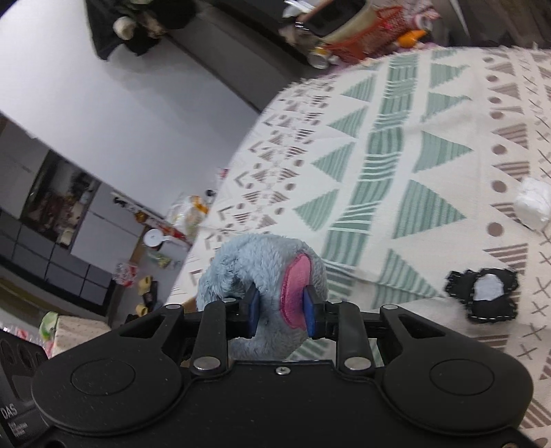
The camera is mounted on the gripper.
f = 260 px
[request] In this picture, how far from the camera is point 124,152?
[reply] Point 124,152 has a depth from the camera of 113.5 cm.
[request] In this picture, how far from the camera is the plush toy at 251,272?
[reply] The plush toy at 251,272 has a depth from the camera of 13.4 cm.
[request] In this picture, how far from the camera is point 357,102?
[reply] Point 357,102 has a depth from the camera of 38.8 cm.
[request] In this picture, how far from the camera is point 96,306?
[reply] Point 96,306 has a depth from the camera of 239.4 cm.
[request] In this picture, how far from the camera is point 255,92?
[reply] Point 255,92 has a depth from the camera of 143.4 cm.
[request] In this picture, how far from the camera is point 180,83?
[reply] Point 180,83 has a depth from the camera of 125.4 cm.
